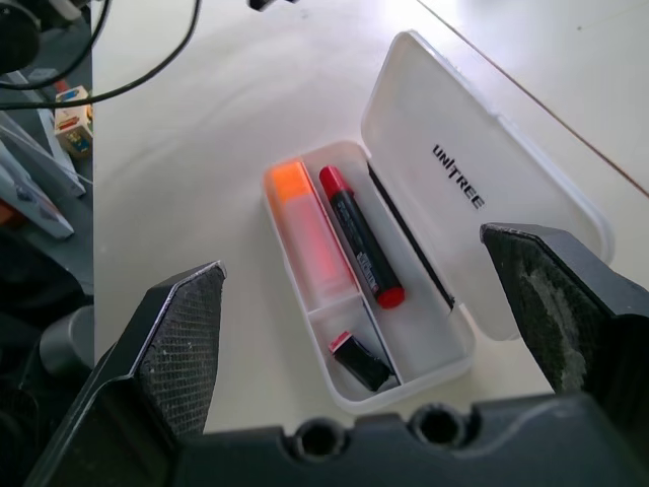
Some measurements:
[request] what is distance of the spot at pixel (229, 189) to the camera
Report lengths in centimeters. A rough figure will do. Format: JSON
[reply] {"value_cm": 33}
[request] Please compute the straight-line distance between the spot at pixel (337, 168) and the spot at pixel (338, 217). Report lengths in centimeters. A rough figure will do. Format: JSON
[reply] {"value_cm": 5}
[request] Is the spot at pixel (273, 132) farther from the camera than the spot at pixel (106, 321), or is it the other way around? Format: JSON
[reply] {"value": "spot at pixel (273, 132)"}
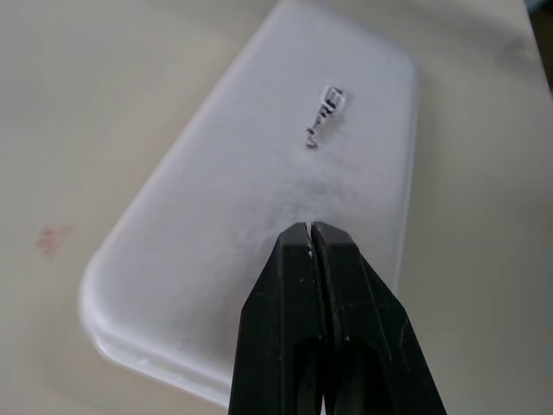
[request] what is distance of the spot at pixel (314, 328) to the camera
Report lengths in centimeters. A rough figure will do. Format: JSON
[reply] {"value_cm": 6}
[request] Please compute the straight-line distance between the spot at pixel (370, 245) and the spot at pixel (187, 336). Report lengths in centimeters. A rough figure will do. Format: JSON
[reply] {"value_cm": 6}
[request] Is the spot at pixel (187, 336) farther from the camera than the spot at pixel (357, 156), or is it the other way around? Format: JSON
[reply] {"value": "spot at pixel (357, 156)"}
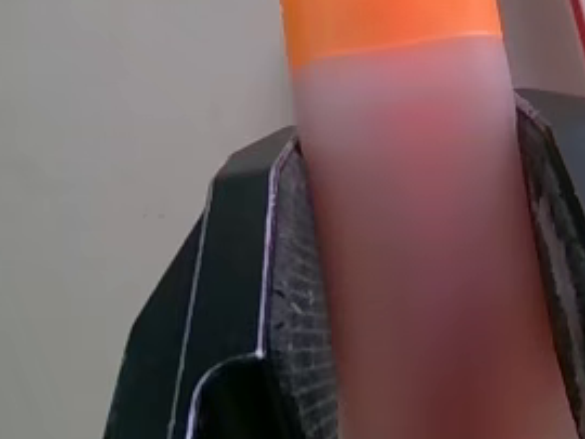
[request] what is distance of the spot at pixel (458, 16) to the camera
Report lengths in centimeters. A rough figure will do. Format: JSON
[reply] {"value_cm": 9}
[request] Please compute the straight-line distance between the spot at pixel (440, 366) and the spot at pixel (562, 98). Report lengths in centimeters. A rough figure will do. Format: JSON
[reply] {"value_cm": 3}
